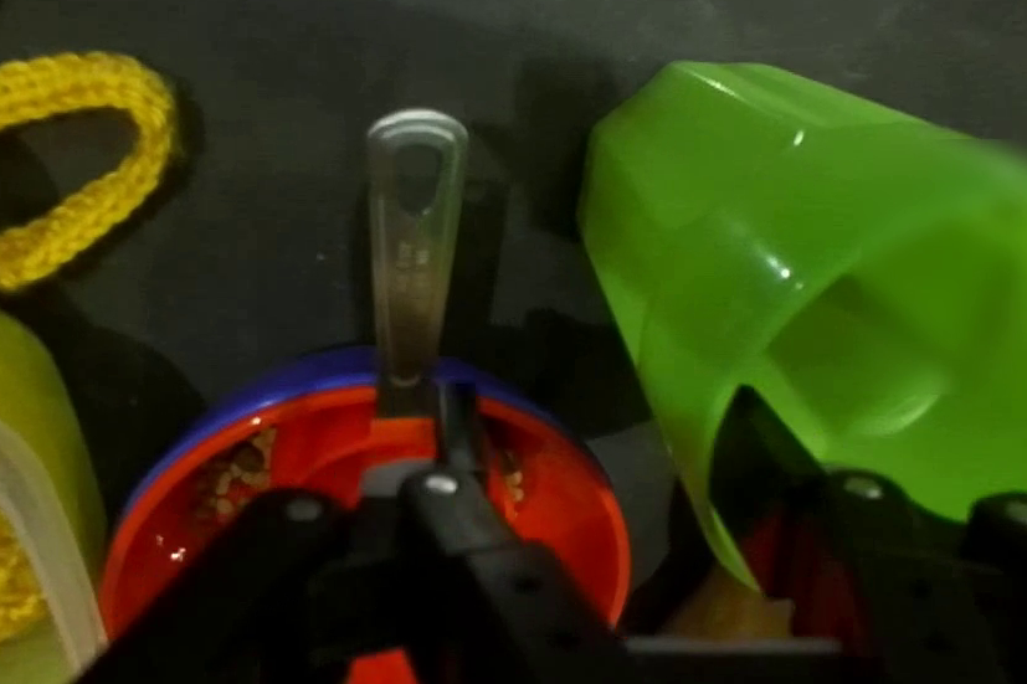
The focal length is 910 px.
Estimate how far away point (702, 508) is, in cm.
15.3
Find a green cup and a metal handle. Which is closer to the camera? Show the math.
Green cup: pixel (809, 272), depth ≈ 13.0 cm
Metal handle: pixel (411, 226), depth ≈ 18.2 cm
Compare the depths: 13.0 < 18.2
Answer: green cup
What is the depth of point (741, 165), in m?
0.165
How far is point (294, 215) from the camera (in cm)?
23.5
